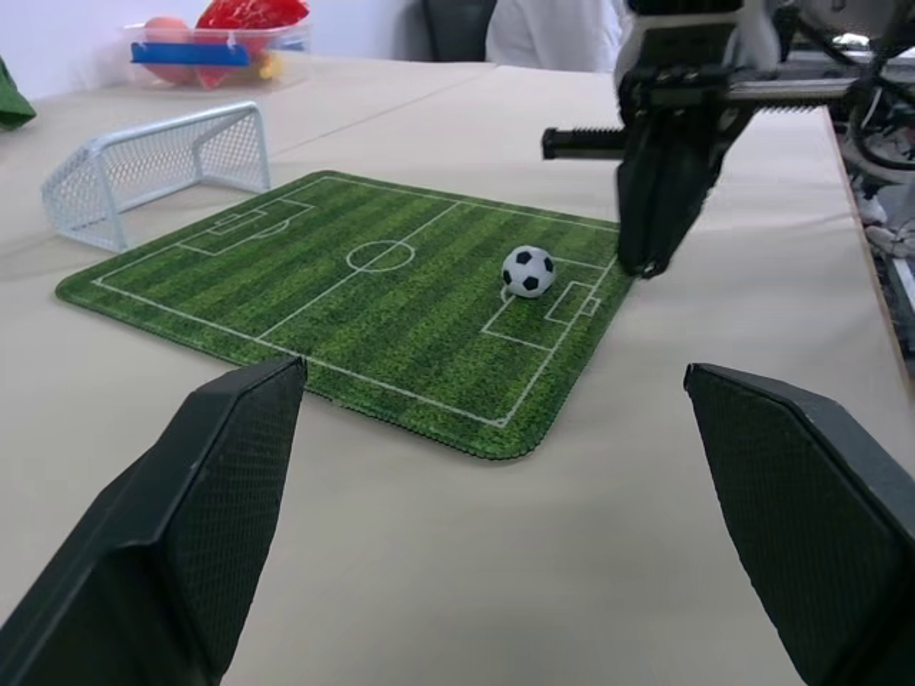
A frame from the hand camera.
<question>Do you know how wide the soccer ball is? Tell me briefly.</question>
<answer>About 2.2 cm across.</answer>
<question>From this vantage point, how far off is the soccer ball? Tell me briefly.</question>
<answer>Estimated at 24.4 cm.</answer>
